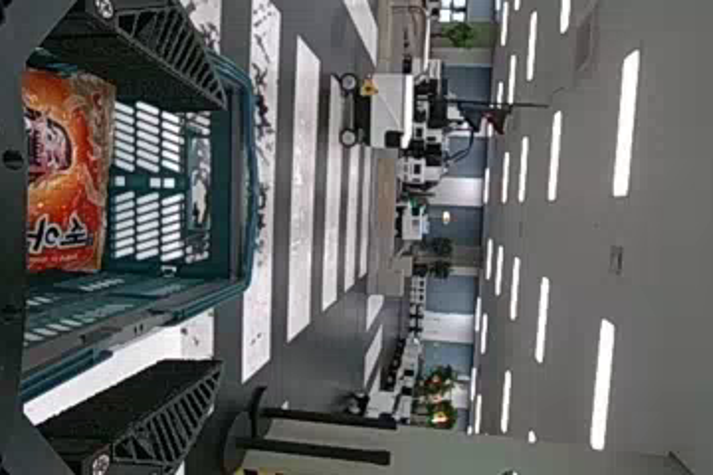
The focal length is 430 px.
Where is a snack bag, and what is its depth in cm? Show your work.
Pixel: (70, 103)
Edges: (68, 78), (68, 270)
Size in the image = 270 - 78 = 192 px
True size ~ 15.1 cm
Depth = focal length * true size / size in the image = 430 * 15.1 / 192 = 33.8 cm
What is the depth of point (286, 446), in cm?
233.7
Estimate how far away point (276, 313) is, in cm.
295.0
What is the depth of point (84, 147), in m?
0.337
